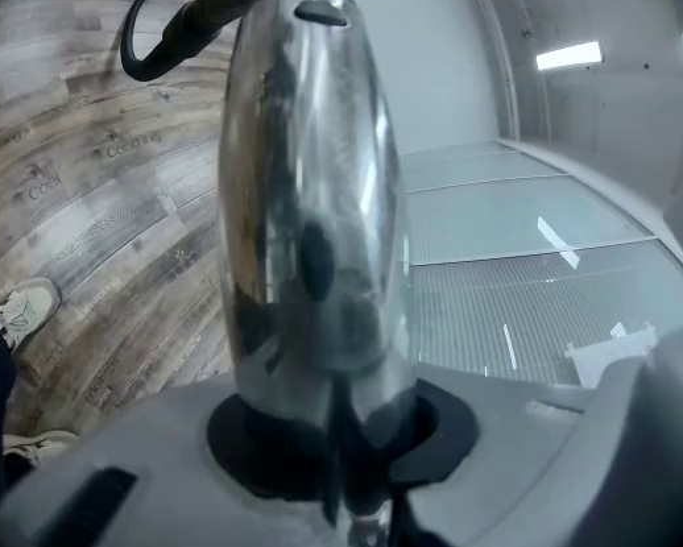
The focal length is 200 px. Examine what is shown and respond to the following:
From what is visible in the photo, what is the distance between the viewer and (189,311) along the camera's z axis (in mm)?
596

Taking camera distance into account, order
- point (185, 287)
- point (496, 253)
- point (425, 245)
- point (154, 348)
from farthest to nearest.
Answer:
point (425, 245)
point (496, 253)
point (185, 287)
point (154, 348)

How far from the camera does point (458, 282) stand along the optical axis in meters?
0.862

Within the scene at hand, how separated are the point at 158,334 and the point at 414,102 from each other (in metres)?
4.374

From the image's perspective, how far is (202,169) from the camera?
633 millimetres

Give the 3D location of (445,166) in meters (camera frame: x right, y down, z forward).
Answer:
(1.321, -1.329, 2.167)

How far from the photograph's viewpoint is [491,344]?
0.610 metres

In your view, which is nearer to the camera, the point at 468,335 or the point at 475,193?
the point at 468,335

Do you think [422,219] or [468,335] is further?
[422,219]

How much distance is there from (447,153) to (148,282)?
369.1 centimetres

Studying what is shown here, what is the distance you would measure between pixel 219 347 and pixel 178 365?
0.588 ft

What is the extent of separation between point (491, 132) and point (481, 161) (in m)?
1.720

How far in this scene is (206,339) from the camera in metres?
0.649

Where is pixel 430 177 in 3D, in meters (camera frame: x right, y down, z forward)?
(1.016, -1.075, 2.009)

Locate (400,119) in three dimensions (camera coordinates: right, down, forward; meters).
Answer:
(1.112, -2.820, 3.007)

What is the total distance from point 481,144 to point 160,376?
4.507m

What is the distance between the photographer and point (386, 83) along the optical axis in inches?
103.29

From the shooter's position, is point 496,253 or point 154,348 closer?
point 154,348

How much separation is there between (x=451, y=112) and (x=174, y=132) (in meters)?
4.123

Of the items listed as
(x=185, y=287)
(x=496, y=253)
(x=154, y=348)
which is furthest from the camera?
(x=496, y=253)

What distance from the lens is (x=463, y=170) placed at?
1.905 meters

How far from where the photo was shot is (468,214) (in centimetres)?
123.6

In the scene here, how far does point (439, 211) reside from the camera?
138.7cm
